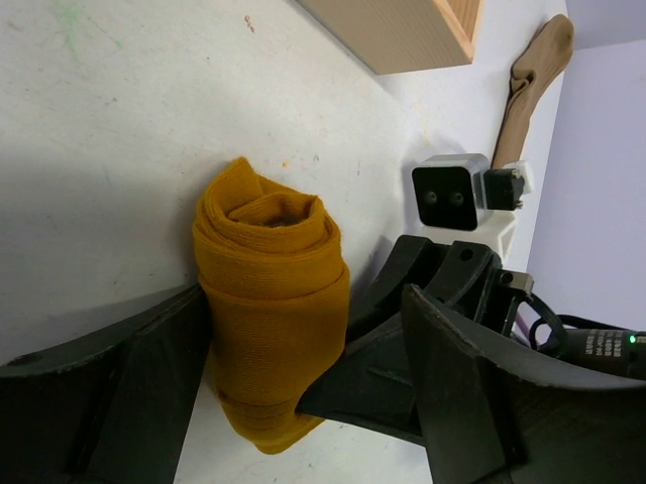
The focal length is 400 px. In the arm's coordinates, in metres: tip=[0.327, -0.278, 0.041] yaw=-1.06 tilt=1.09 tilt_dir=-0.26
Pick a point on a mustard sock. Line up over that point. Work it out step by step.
Mustard sock: pixel (275, 277)
Spot straight below the gripper: (248, 276)
Gap right in the image ≈ -0.025 m (measured parallel to the ground, though from here the point appears right of the landing spot)
Gap up in the image ≈ 0.012 m
Image right, in the arm's axes = (cos(yaw), sin(yaw)) = (cos(-1.06), sin(-1.06)) = (0.489, -0.872)
Image up, in the arm's axes = (-sin(yaw), cos(yaw)) = (0.872, 0.489)
Move = gap right * image right + gap up * image up = -0.025 * (0.489, -0.872) + 0.012 * (0.872, 0.489) = (-0.002, 0.028) m
New position = tip + move = (0.327, -0.278) + (-0.002, 0.028) = (0.325, -0.250) m
Length of the move = sqrt((-0.002)^2 + 0.028^2) = 0.028 m
Already lined up (within 0.02 m)? 0.028 >= 0.02, so no
